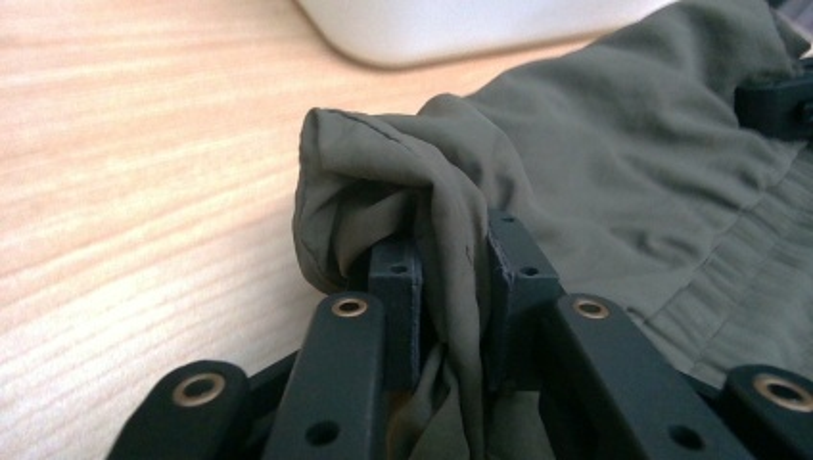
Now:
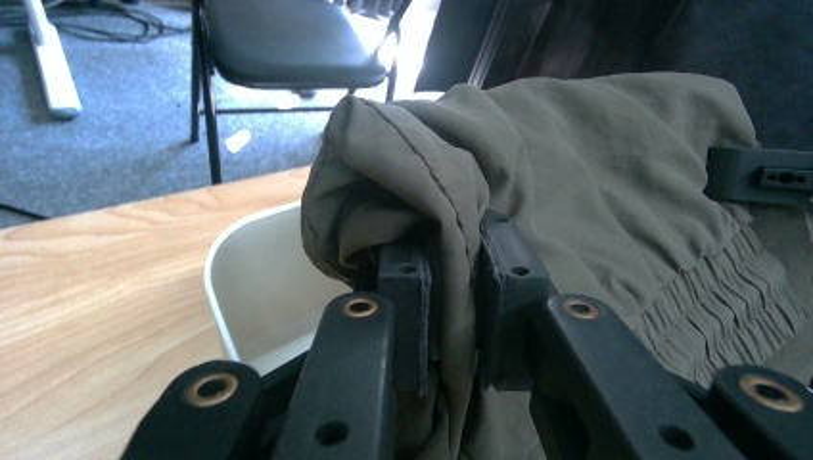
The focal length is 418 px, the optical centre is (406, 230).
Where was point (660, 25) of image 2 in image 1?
out of view
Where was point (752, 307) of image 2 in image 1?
out of view
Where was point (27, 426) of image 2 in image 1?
out of view
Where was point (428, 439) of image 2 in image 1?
moved
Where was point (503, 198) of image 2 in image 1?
moved
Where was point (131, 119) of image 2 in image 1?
out of view
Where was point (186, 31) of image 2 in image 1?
out of view
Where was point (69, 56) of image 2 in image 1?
out of view
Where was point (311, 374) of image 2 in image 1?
on the gripper
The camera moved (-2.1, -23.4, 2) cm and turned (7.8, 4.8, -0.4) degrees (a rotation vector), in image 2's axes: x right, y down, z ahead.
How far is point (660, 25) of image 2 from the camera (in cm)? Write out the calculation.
Same point in image 1: out of view, so can't triangulate
Depth by eye ~ 104.3 cm
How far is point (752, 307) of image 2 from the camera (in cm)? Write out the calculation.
Same point in image 1: out of view, so can't triangulate
Depth by eye ~ 17.1 cm
